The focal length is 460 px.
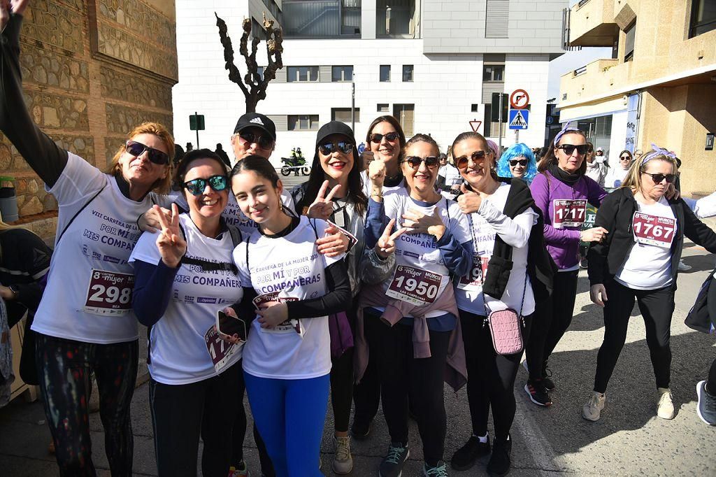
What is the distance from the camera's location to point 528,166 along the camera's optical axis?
5723 millimetres

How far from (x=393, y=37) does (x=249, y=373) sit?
41.5 meters

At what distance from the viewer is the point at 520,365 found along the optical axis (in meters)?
4.55

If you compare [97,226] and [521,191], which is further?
[521,191]

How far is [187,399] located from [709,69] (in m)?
17.6

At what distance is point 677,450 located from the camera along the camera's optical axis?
10.3 ft

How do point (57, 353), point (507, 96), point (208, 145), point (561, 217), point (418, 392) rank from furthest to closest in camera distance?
point (208, 145), point (507, 96), point (561, 217), point (418, 392), point (57, 353)

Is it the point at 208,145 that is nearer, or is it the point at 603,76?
the point at 603,76

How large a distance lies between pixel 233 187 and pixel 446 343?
149 centimetres

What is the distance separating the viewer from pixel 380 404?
154 inches

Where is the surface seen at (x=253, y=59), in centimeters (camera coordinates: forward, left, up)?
(1706, 385, 661)

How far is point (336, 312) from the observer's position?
234cm

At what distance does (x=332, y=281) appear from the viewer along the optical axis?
2.34m

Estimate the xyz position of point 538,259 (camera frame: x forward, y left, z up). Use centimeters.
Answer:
(301, -117, -14)

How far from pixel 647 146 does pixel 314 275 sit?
19534 millimetres

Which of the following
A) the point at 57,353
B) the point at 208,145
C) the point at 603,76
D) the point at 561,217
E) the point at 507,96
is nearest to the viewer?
the point at 57,353

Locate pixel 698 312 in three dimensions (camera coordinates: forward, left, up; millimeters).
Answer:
(3562, -2617, -567)

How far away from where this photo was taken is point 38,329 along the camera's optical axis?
7.18ft

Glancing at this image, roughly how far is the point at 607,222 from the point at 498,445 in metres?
1.90

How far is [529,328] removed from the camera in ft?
9.88

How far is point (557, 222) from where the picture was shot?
148 inches

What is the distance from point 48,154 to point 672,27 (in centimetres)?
2086

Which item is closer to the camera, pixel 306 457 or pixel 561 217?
pixel 306 457
